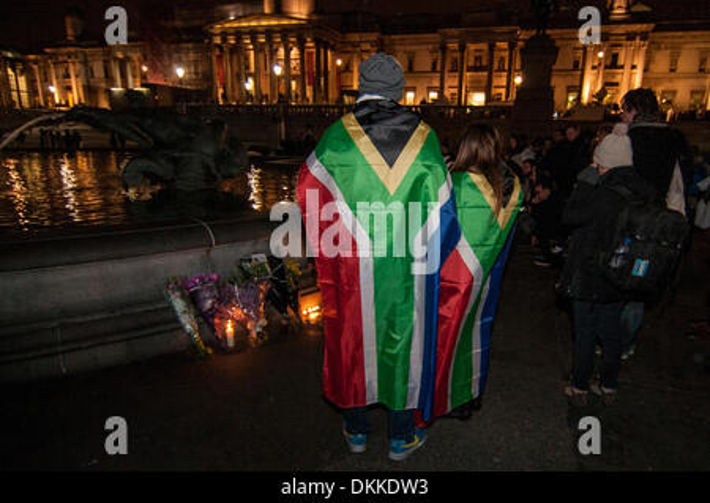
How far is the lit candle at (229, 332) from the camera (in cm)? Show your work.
Opposite edges: (228, 319), (230, 347)
Physical size ~ 25.6 cm
Size in the image = sqrt((230 - 228)**2 + (347 - 319)**2) = 28 px
Focal length ~ 450 px
Depth = focal length * physical size / size in the image = 450 * 25.6 / 28 = 411.4 cm
